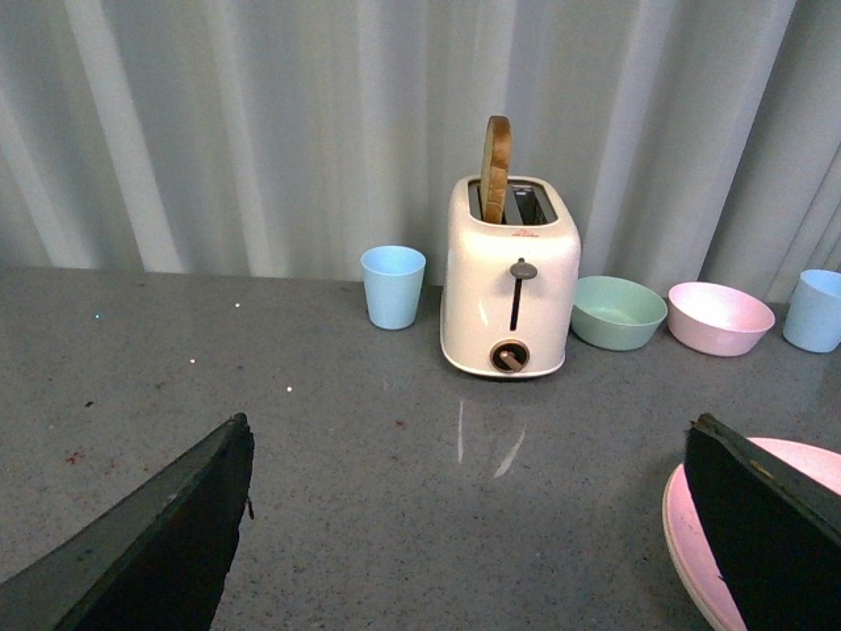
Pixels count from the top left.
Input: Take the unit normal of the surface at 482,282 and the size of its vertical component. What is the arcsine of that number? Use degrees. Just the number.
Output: 0
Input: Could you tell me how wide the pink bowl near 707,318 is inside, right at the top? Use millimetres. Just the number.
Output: 118
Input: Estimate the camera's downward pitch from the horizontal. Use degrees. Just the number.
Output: 30
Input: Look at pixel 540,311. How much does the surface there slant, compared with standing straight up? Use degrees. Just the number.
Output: 3
